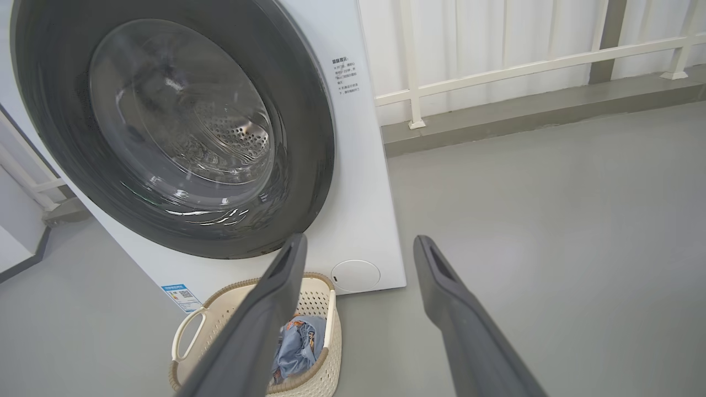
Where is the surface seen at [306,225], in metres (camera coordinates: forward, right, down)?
(0.447, -0.076, 0.046)

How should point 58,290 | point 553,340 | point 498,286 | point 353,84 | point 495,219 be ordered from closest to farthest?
point 353,84, point 553,340, point 498,286, point 495,219, point 58,290

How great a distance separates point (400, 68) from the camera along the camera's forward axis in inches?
45.00

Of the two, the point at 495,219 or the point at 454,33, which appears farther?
the point at 454,33

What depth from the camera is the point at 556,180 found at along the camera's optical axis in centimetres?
77.8

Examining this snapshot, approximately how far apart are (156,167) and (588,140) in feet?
4.085

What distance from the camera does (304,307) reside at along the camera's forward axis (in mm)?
578

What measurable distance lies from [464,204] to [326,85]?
22.92 inches

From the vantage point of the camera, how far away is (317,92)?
0.339 meters

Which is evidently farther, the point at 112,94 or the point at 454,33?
the point at 454,33

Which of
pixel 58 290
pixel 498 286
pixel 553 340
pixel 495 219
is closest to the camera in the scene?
pixel 553 340

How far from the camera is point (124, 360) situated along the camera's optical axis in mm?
607

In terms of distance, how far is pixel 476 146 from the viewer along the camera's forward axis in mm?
1076

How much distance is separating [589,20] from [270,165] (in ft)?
4.139

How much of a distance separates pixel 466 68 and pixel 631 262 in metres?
0.915

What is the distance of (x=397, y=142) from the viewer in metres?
1.171

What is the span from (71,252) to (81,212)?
27.6cm

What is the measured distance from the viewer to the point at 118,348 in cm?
64.3

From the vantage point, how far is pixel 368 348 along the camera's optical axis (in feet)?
1.670

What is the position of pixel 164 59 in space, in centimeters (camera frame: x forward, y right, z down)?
(37.9, -27.4, -20.1)

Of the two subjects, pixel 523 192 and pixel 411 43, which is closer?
pixel 523 192

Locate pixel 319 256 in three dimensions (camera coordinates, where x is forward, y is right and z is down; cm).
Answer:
(54.8, -6.9, 11.9)

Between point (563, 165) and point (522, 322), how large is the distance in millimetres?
594
